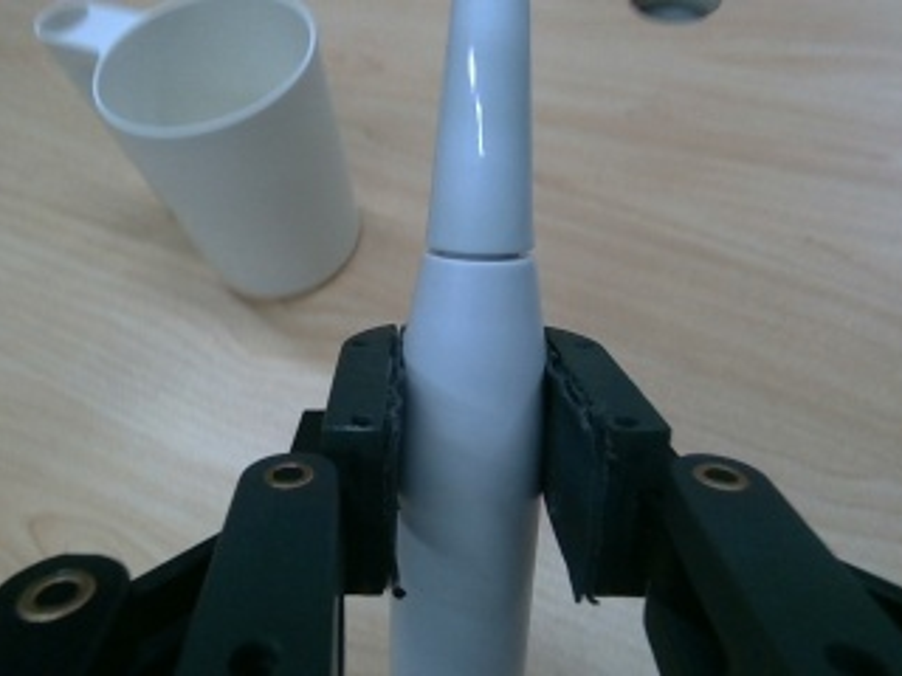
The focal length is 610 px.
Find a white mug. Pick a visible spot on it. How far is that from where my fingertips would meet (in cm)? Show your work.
Where the fingertips would meet: pixel (461, 384), depth ≈ 11.2 cm
White mug: pixel (195, 74), depth ≈ 23.2 cm
Ahead = object depth − fingertip depth = 23.2 − 11.2 = 12.0 cm
Right of the fingertips ≈ -9.1 cm
Down from the fingertips ≈ -10.9 cm
Straight-line distance = √(ahead² + right² + down²) = √(12.0² + (-9.1)² + (-10.9)²) = 18.6 cm
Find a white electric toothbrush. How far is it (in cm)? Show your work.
Location: (474, 350)
Edges: (404, 335), (542, 341)
Size in the image = √((542 − 404)² + (341 − 335)²) = 138 px
Actual size ≈ 2.0 cm
Depth = focal length × actual size / size in the image = 610 × 2.0 / 138 = 8.8 cm
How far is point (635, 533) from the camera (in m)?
0.08
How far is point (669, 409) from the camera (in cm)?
21.9
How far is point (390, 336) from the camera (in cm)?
10.0
